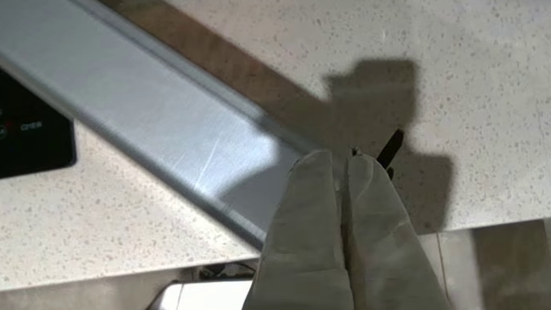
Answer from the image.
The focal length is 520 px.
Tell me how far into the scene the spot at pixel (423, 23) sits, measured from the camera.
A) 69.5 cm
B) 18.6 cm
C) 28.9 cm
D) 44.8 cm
D)
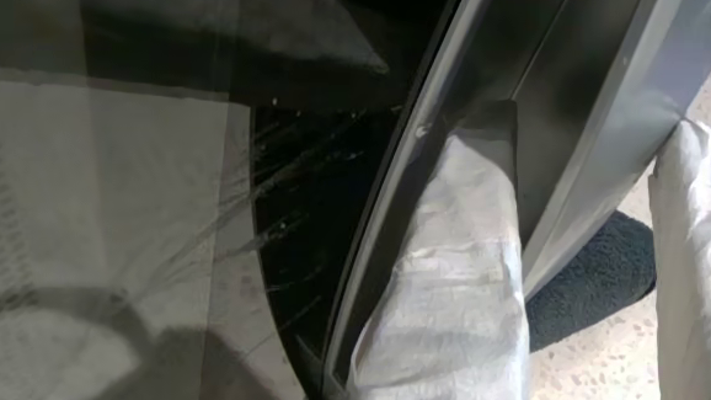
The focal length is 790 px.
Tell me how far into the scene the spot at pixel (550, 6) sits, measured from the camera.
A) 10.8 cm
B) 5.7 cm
A)
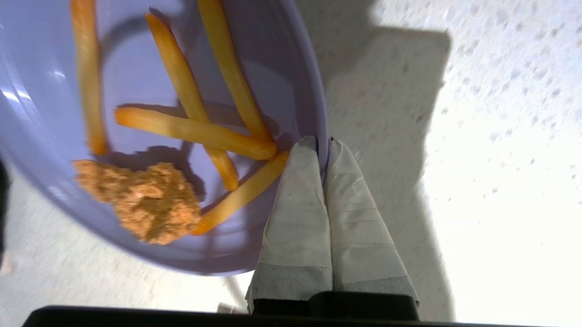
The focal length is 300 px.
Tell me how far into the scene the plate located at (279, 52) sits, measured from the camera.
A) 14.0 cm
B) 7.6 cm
A)
